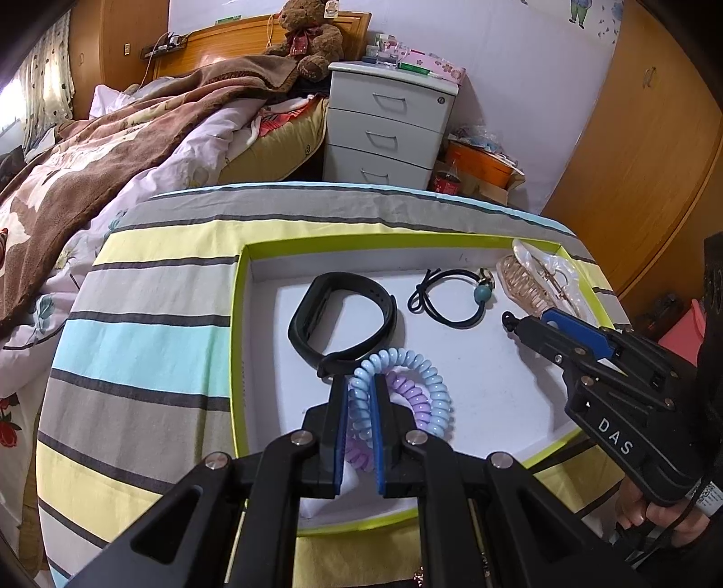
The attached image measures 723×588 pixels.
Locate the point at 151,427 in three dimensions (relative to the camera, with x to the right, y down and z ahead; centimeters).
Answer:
(-11.3, 6.4, 11.1)

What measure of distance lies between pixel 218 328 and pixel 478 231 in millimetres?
244

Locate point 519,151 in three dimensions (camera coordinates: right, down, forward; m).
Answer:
(0.760, -0.747, 0.980)

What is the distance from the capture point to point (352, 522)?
8.2 cm

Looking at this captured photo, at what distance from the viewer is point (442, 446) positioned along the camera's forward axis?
7.1 cm

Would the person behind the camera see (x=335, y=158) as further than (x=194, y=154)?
Yes

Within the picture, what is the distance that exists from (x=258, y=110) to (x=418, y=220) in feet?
2.336

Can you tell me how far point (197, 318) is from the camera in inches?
6.09

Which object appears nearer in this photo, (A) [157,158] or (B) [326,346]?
(B) [326,346]

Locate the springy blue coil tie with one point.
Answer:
(434,389)

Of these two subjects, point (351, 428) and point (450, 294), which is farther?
point (450, 294)

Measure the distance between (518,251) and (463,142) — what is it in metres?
1.058

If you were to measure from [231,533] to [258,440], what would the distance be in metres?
0.071

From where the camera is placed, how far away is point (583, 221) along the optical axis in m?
0.735

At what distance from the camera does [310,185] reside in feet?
0.828

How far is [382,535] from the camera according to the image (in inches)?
4.01

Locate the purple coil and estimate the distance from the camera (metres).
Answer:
(414,398), 0.136 metres

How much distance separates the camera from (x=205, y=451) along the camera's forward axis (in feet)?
0.368

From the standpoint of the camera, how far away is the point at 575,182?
0.810m
